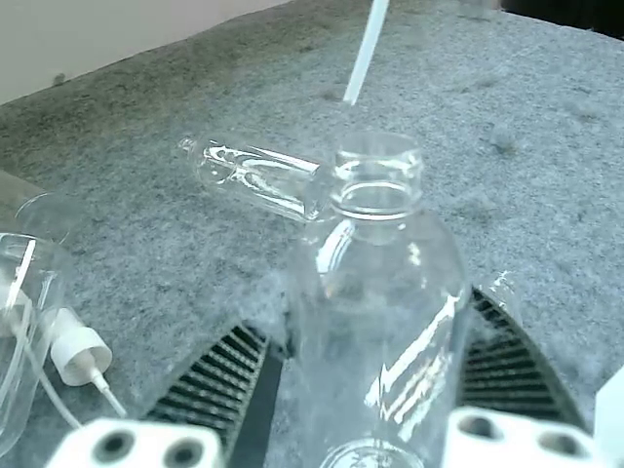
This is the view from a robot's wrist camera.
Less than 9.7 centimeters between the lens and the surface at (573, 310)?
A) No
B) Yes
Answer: A
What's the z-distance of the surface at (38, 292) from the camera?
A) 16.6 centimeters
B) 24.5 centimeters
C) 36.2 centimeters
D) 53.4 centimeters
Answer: B
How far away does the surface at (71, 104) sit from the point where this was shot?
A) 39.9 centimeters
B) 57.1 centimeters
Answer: A
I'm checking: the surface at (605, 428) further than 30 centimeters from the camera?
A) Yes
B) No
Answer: B
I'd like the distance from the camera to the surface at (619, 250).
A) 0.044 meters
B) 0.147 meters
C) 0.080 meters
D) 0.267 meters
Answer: D
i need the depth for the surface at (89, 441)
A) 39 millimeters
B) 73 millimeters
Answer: B
